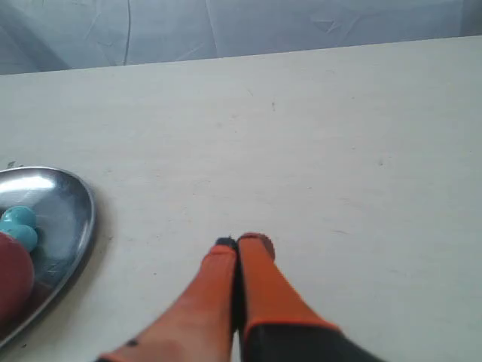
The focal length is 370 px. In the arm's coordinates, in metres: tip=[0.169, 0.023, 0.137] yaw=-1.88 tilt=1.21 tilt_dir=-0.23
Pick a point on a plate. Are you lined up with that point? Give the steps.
Plate: at (74, 204)
Where the gripper would land if lowered vertically: below the image
Offset right in the image ≈ -0.209 m
Offset up in the image ≈ 0.204 m
Image right, in the arm's axes = (cos(yaw), sin(yaw)) = (cos(-1.88), sin(-1.88)) = (-0.304, -0.953)
Image up, in the arm's axes = (-sin(yaw), cos(yaw)) = (0.953, -0.304)
Move = offset right × image right + offset up × image up = -0.209 × (-0.304, -0.953) + 0.204 × (0.953, -0.304) = (0.258, 0.137) m
Goal = tip + move = (0.169, 0.023) + (0.258, 0.137) = (0.427, 0.160) m
Distance to move = √(0.258² + 0.137²) = 0.292 m
Lined up (within 0.02 m)? 0.292 ≥ 0.02, so no
